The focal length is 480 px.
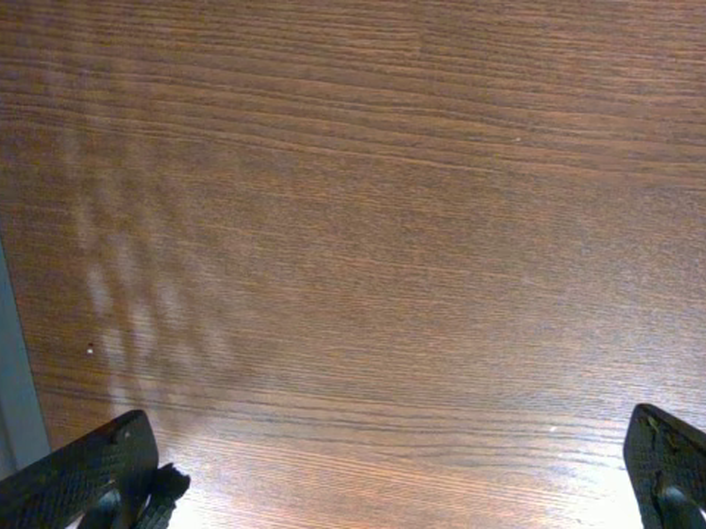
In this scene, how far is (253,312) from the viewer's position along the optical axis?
0.28m

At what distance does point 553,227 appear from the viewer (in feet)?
0.76

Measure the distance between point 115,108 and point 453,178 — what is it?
18.3 cm

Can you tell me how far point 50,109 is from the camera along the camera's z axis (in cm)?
27.1

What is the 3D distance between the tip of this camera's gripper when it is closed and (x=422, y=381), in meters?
0.18

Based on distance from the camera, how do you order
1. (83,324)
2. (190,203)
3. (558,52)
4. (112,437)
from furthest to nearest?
(83,324) → (190,203) → (558,52) → (112,437)

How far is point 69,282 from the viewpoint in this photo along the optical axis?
0.967ft

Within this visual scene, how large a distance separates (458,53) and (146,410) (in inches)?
10.76

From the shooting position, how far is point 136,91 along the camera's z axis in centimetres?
26.0

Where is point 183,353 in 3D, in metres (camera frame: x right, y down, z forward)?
(-0.100, 0.053, 0.291)

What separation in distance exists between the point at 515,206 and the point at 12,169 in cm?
27.8

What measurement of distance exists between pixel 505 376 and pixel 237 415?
0.525 feet

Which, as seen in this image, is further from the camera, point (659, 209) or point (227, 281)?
point (227, 281)

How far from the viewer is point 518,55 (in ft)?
0.72

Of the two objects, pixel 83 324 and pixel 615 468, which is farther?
pixel 83 324

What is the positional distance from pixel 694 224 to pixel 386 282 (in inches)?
6.18

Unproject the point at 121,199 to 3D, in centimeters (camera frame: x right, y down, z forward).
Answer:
(-12.8, -3.6, 27.5)

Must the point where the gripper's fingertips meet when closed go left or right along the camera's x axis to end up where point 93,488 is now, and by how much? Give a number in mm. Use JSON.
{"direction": "left", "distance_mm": 49}

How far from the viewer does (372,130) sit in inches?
9.44

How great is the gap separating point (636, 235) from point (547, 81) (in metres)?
0.09

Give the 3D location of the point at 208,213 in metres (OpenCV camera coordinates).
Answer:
(-0.078, -0.028, 0.267)

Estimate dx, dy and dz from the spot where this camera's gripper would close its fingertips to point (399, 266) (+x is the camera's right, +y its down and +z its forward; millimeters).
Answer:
(18, -33, 158)

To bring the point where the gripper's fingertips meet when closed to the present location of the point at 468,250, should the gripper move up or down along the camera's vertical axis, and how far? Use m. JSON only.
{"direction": "up", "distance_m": 0.041}

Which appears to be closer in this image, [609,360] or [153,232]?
[609,360]

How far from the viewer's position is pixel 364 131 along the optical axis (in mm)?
241

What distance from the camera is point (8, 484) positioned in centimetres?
7.0

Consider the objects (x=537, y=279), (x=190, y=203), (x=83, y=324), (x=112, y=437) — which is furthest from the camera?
(x=83, y=324)
